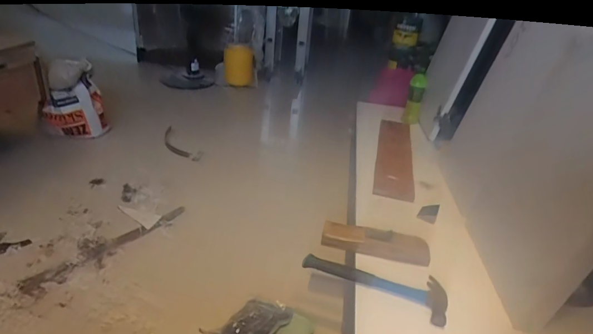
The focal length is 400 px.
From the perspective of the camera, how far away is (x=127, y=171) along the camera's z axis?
1332mm

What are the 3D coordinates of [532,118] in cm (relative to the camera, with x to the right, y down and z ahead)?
(58.2, -12.0, 97.4)

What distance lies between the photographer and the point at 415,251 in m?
0.892

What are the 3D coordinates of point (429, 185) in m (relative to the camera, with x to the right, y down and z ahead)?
(0.385, 0.054, 1.146)

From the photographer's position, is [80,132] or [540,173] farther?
[80,132]

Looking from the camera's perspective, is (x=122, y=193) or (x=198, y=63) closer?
(x=122, y=193)

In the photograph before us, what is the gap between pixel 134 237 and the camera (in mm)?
1037

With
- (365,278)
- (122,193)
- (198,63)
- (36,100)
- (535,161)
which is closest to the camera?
(365,278)

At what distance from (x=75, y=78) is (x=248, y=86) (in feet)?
4.097

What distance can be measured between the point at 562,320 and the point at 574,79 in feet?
1.525

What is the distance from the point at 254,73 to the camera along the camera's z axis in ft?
8.627

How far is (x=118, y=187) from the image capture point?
1259 millimetres

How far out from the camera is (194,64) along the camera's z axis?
253.9 cm

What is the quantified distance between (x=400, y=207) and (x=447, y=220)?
0.126m

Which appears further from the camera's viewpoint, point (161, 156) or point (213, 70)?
point (213, 70)

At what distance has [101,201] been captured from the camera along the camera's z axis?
1.189 metres

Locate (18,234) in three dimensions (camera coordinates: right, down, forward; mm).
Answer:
(-729, 177, 1035)

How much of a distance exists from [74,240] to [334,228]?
2.196ft

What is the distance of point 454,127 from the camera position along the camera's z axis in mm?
1405

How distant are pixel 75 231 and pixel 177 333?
45.9cm

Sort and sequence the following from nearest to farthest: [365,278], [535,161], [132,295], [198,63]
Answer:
[365,278], [132,295], [535,161], [198,63]

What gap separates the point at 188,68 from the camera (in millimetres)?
2526

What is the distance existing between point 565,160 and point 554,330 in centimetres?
50.2
